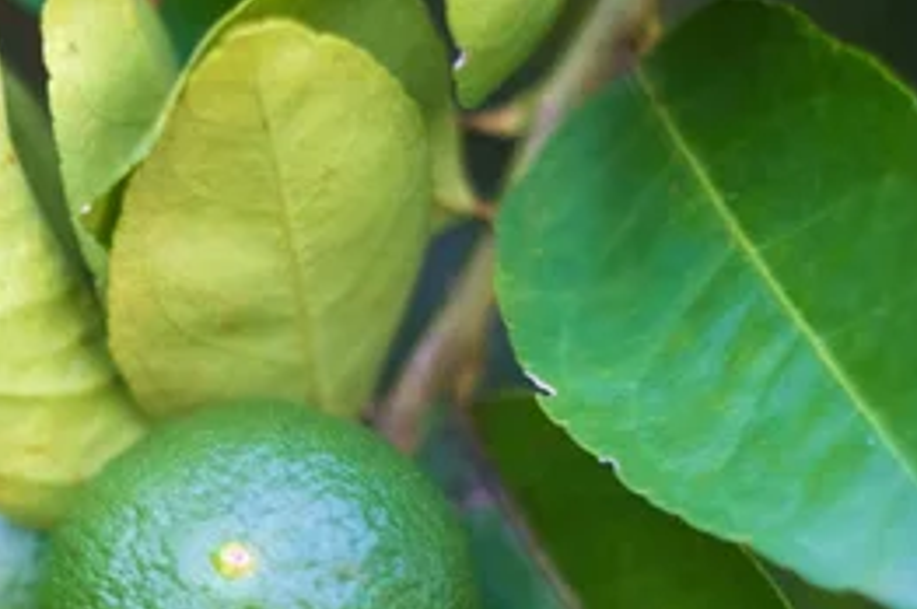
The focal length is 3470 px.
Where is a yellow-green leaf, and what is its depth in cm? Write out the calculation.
Position in the image: (271, 229)
Edges: (208, 404), (341, 40)
Span in the image = √((341 - 208)² + (404 - 40)²) = 388 px
Actual span ≈ 3.6 cm
Depth = focal length · actual span / span in the image = 3470 · 3.6 / 388 = 32.2 cm
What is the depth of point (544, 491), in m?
0.34
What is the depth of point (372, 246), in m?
0.33
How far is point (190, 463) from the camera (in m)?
0.32
